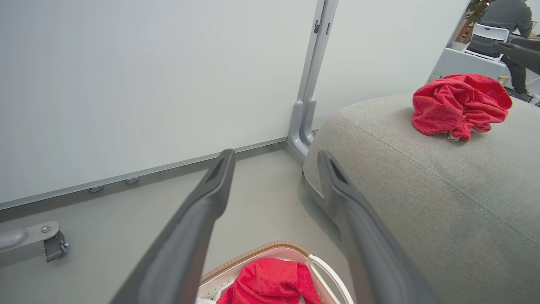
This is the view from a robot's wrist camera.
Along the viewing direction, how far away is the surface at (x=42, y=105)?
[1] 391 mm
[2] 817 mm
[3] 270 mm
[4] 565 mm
[1] 391 mm
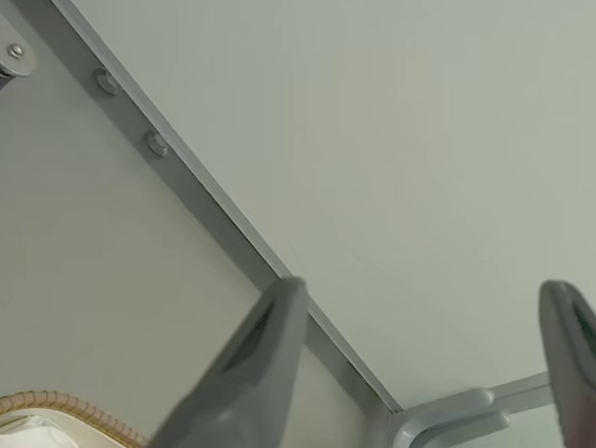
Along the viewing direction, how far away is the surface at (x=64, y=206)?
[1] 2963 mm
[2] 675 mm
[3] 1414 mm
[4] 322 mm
[2] 675 mm
